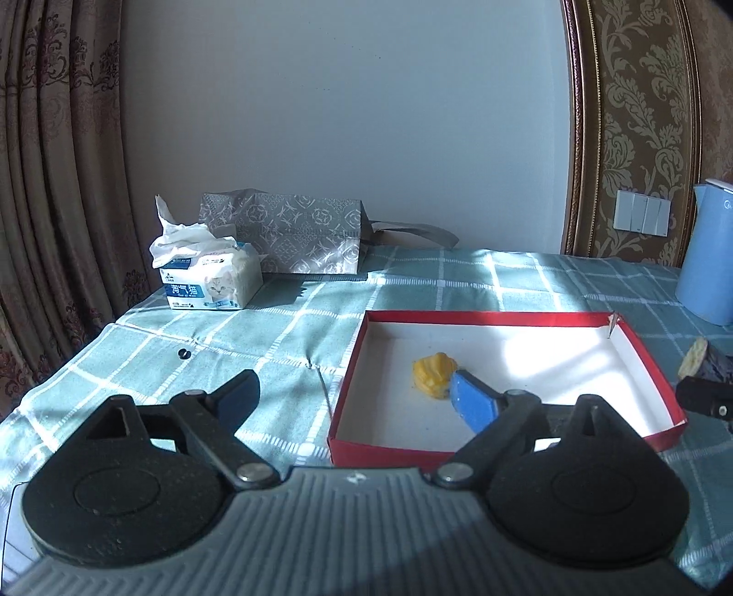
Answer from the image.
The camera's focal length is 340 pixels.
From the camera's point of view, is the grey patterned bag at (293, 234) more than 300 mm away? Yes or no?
Yes.

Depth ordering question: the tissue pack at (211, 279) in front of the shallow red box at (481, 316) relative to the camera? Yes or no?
No.

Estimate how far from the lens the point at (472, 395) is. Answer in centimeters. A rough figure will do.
11 cm.

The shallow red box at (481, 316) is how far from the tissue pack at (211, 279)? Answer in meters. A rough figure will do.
0.35 m.

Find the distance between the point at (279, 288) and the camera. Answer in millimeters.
517 mm.

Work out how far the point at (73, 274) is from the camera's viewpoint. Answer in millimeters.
678 mm.

